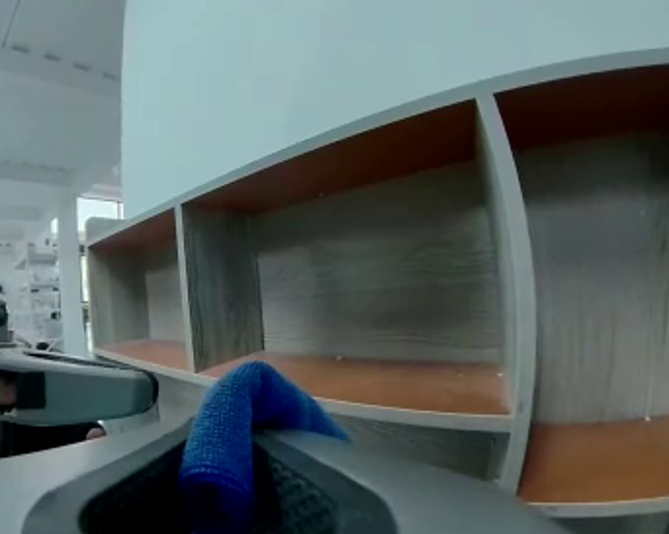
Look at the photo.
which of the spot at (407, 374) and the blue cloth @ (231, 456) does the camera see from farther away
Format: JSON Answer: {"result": "spot at (407, 374)"}
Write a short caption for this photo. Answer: A robot gripper works in front of a row of empty wooden shelves in a bright room.
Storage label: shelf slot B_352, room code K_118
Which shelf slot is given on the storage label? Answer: The shelf slot is B_352.
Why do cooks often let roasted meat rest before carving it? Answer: Resting helps the meat hold on to its juices when it is cut.
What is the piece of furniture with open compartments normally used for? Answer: It is normally used for storing or displaying things such as books and ornaments.
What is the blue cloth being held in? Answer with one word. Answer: Gripper
